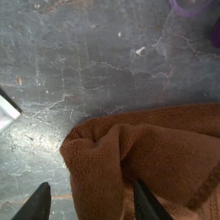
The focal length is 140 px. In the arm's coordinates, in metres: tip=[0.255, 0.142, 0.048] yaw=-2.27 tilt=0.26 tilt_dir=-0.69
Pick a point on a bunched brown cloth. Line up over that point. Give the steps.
Bunched brown cloth: pixel (162, 154)
Where the gripper would land: (91, 195)
Offset right in the image ~ 0.044 m
Offset up in the image ~ 0.030 m
Image right, in the arm's axes = (cos(yaw), sin(yaw)) = (cos(-2.27), sin(-2.27)) = (-0.644, -0.765)
Image up, in the arm's axes = (-sin(yaw), cos(yaw)) = (0.765, -0.644)
Move = offset right * image right + offset up * image up = 0.044 * (-0.644, -0.765) + 0.030 * (0.765, -0.644) = (-0.005, -0.053) m
New position = tip + move = (0.255, 0.142) + (-0.005, -0.053) = (0.250, 0.089) m
Length of the move = sqrt((-0.005)**2 + (-0.053)**2) = 0.053 m
Lined up before the move (within 0.02 m)? 0.053 >= 0.02, so no
